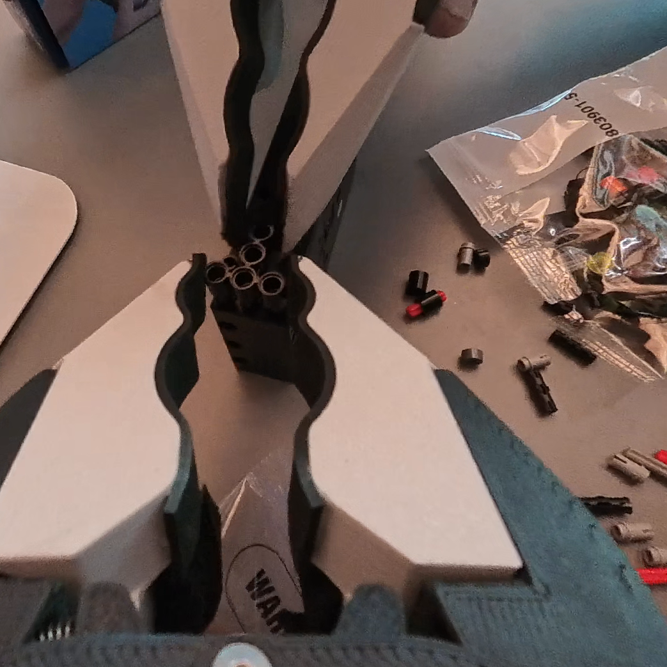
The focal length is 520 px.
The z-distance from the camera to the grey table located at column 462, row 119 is twenty-five centimetres.
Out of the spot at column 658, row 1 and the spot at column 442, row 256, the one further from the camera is the spot at column 658, row 1.
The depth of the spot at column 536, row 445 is nineteen centimetres.
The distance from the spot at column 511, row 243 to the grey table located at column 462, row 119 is seven centimetres.
